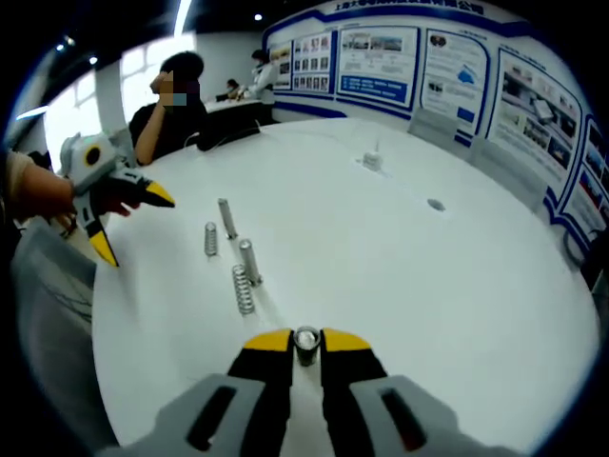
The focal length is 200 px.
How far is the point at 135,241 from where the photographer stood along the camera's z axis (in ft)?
0.77

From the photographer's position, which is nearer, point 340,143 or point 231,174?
point 231,174

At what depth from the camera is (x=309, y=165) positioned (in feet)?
1.38

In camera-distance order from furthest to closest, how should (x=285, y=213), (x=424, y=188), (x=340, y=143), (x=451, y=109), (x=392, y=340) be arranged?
1. (x=451, y=109)
2. (x=340, y=143)
3. (x=424, y=188)
4. (x=285, y=213)
5. (x=392, y=340)

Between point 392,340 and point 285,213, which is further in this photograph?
point 285,213

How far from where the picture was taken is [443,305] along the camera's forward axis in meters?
0.18

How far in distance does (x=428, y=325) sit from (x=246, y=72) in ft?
16.71

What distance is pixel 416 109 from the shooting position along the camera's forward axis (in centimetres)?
143.9

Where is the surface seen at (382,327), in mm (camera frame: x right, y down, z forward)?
(71, 88, 167)

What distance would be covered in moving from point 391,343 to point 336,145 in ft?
1.74

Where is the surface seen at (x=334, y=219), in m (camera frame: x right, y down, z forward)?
(0.038, -0.022, 0.283)

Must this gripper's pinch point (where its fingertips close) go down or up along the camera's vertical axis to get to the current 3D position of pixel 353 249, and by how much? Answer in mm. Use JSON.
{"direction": "up", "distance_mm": 43}

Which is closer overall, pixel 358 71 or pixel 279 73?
pixel 358 71

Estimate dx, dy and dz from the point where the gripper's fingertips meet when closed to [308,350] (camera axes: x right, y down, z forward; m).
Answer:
(-0.004, 0.011, -0.015)

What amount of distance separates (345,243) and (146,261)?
10.89 inches

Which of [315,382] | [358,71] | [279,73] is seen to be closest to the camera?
[315,382]

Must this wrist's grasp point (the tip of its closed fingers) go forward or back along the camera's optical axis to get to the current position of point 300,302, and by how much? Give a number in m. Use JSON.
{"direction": "forward", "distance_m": 0.062}

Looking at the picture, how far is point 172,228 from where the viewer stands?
0.26 m

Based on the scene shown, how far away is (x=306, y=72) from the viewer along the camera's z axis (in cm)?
254.8

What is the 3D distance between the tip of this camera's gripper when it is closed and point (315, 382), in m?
0.06

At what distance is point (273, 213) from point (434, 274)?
0.777ft

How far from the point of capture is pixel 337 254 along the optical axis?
234mm

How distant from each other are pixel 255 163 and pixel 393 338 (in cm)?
42.7

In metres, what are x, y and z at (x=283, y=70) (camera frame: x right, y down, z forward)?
(-0.499, -3.274, 2.979)

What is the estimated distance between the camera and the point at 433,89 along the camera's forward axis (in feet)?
4.24

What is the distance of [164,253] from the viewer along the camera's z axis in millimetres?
222

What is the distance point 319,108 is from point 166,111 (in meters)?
2.89
